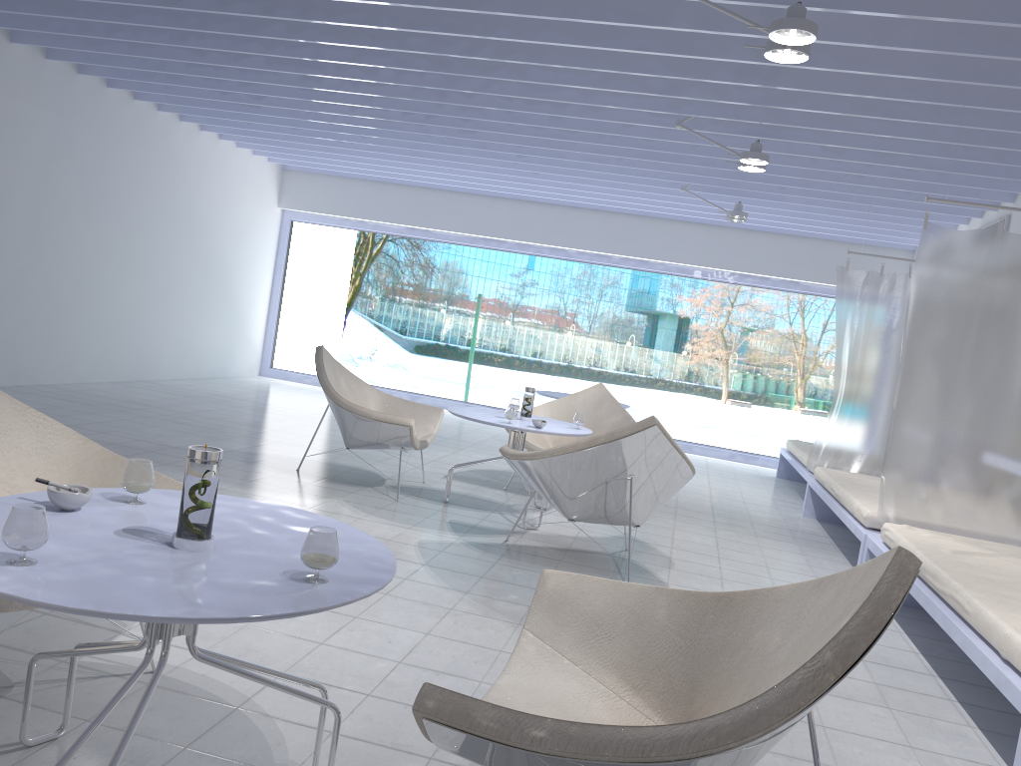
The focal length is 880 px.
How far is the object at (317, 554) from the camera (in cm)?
156.3
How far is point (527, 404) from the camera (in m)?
4.93
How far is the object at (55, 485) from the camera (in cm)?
176.4
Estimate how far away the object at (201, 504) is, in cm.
164.2
